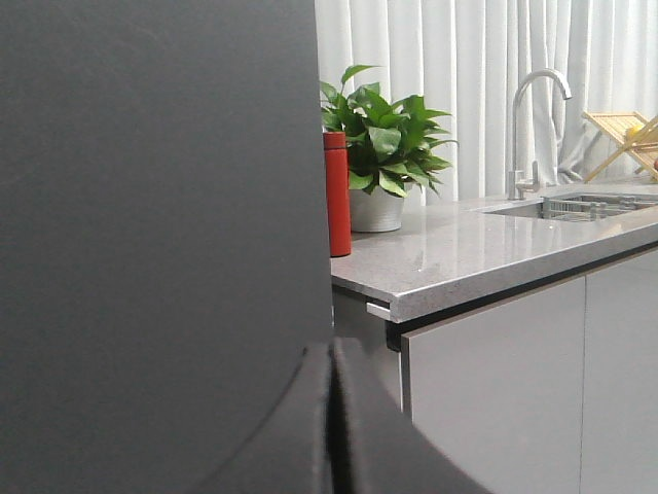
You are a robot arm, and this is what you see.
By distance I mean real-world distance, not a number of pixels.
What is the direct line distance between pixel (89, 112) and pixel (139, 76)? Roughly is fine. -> 0.05 m
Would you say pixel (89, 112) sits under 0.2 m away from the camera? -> nope
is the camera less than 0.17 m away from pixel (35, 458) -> nope
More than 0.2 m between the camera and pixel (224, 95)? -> yep
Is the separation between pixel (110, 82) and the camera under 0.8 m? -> yep
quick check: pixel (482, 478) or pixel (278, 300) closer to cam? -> pixel (278, 300)
